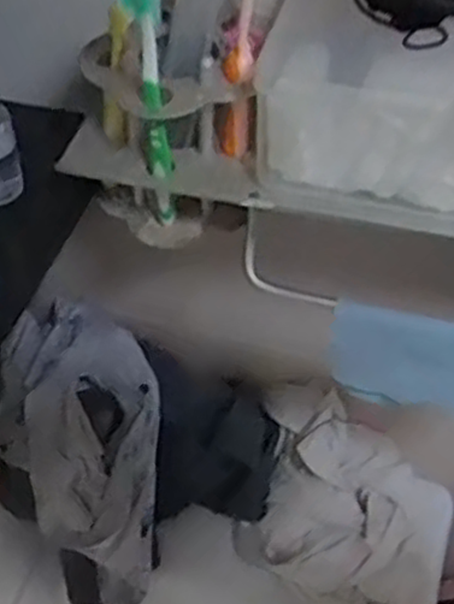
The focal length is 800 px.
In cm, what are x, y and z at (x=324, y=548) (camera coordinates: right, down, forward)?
(8.9, 22.4, 71.0)

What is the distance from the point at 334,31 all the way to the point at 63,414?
0.378m

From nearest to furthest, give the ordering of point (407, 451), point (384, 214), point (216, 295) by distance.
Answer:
point (384, 214)
point (216, 295)
point (407, 451)

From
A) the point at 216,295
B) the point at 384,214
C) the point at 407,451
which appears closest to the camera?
the point at 384,214

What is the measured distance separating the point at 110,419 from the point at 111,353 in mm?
63

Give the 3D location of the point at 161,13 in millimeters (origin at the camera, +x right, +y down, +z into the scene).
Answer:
(-44, -178, 542)

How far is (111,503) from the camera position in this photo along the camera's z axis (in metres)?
0.711

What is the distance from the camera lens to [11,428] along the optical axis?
2.289 ft

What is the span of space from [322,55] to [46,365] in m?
0.357

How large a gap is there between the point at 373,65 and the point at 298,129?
0.164ft

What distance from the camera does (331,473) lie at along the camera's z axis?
74.2 cm

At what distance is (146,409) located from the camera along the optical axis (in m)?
0.735

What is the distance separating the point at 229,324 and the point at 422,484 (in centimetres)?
25.8

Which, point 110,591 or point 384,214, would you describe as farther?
point 110,591

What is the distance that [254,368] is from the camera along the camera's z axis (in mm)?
742

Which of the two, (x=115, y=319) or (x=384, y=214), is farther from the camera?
(x=115, y=319)

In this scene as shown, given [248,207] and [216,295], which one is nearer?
[248,207]

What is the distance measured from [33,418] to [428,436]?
372 millimetres

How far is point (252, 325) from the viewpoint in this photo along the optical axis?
27.70 inches

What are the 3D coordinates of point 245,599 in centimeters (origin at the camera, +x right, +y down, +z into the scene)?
(1.9, 28.3, 73.0)

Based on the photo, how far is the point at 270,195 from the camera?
49.5 centimetres

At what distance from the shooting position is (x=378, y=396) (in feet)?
1.814

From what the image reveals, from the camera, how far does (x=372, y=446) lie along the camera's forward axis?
77.7cm
